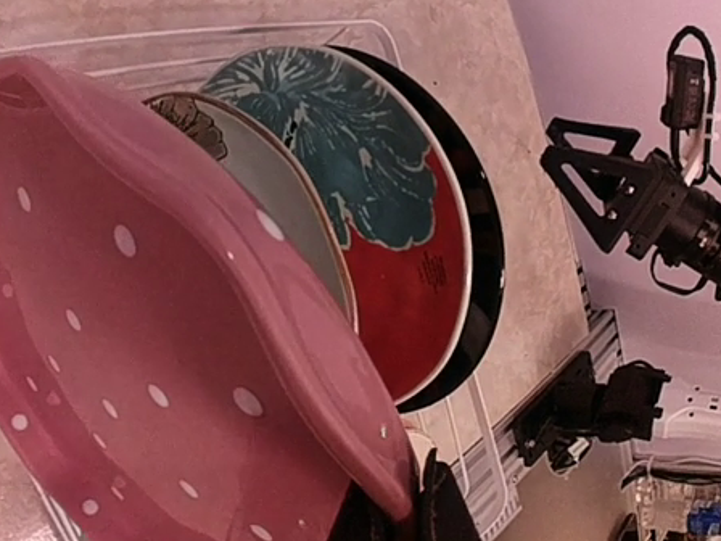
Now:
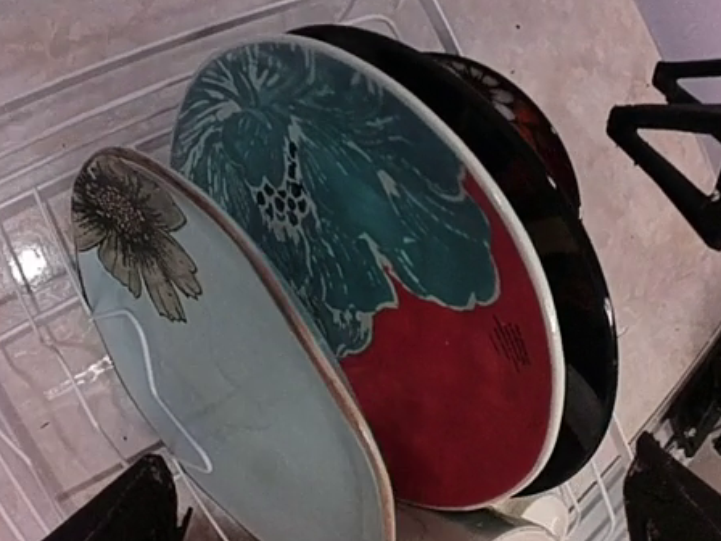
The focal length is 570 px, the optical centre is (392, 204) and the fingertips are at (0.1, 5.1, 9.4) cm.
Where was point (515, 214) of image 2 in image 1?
[457, 180]
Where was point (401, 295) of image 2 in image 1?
[354, 239]
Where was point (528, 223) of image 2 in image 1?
[463, 188]
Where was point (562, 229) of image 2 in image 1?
[482, 197]
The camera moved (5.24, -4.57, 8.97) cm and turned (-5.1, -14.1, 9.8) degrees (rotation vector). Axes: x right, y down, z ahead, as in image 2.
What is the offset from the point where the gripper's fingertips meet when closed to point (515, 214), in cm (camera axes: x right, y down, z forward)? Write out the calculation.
In image 1: (457, 180)
Lens distortion: small
With the camera's turn undone = (457, 180) rotated by (5.1, 14.1, -9.8) degrees = (597, 102)
Disparity in y = 102 - 214 = -112 px
Pixels from centre = 102 - 204 = -102 px
Depth = (focal length * move down - pixels from centre * move ahead) / disparity = (570 * (-4.57) - (-102) * 8.97) / (-112) = (-2604.9 - (-914.94)) / (-112) = -1689.96 / (-112) = 15.1 cm
Right of the camera = (x - centre x) * depth / focal length = (515 - 392) * 15.1 / 570 = 3.3 cm
Down from the camera = (y - centre y) * depth / focal length = (214 - 204) * 15.1 / 570 = 0.3 cm
Offset = (right, down, depth) - fingertips = (3.3, 0.3, 15.1) - (0.1, 5.1, 9.4) = (3.2, -4.8, 5.7) cm
Would closing now pinch that exact spot? no
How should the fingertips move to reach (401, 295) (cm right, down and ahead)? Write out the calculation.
In image 1: (354, 239)
Lens distortion: small
With the camera's turn undone = (354, 239) rotated by (5.1, 14.1, -9.8) degrees = (497, 182)
Disparity in y = 182 - 295 = -113 px
Pixels from centre = 182 - 204 = -22 px
Depth = (focal length * move down - pixels from centre * move ahead) / disparity = (570 * (-4.57) - (-22) * 8.97) / (-113) = (-2604.9 - (-197.34)) / (-113) = -2407.56 / (-113) = 21.3 cm
Right of the camera = (x - centre x) * depth / focal length = (401 - 392) * 21.3 / 570 = 0.3 cm
Down from the camera = (y - centre y) * depth / focal length = (295 - 204) * 21.3 / 570 = 3.4 cm
Offset = (right, down, depth) - fingertips = (0.3, 3.4, 21.3) - (0.1, 5.1, 9.4) = (0.2, -1.7, 11.9) cm
Would closing now pinch that exact spot? no
